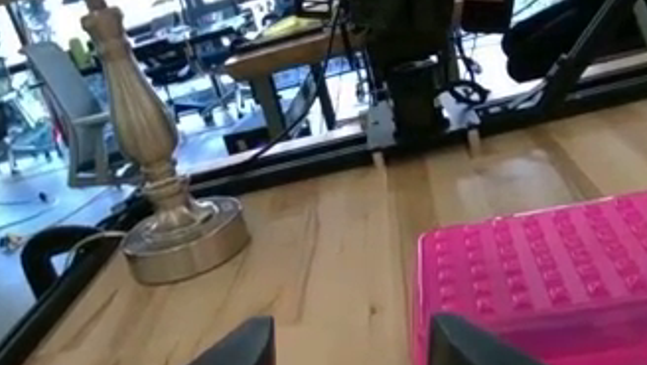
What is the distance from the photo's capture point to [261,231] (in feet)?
2.13

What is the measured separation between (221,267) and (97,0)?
25.8 cm

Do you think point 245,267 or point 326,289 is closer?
point 326,289

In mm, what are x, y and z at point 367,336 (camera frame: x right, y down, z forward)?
(30, 104, 425)

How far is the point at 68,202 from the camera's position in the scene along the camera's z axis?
370.3cm

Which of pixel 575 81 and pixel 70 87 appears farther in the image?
pixel 70 87

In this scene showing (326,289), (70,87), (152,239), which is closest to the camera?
(326,289)

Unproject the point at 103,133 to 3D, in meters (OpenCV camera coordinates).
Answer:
(-1.107, -0.245, 3.195)

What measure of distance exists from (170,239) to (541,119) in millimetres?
423

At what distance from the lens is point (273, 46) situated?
2076 mm

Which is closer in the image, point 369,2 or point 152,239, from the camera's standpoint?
point 369,2

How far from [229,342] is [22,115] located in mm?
4662

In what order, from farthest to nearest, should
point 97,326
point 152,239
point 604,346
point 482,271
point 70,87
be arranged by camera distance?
point 70,87 > point 152,239 > point 97,326 > point 482,271 > point 604,346

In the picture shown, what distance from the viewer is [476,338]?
0.307 ft

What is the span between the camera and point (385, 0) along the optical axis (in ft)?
1.74

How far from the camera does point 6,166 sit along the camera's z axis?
4.41 metres

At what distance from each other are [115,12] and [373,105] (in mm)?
357

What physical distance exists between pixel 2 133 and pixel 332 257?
431.6 cm

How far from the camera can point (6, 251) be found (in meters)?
3.65

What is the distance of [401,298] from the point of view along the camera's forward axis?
45.8cm

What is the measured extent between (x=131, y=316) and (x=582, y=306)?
1.277 ft

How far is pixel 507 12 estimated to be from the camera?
0.57 metres

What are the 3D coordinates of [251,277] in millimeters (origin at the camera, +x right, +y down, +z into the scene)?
(-64, 84, 555)
